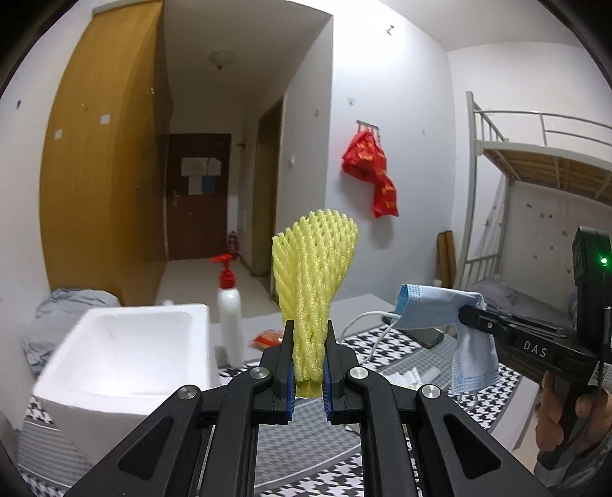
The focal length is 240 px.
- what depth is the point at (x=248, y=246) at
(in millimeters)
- Approximately 3110 mm
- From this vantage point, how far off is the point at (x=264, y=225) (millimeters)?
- Approximately 2820 mm
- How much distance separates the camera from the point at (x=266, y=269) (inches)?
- Approximately 116.6 in
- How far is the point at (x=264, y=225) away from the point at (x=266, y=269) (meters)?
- Approximately 0.561 m
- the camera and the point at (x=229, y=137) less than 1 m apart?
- No
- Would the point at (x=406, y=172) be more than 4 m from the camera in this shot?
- No
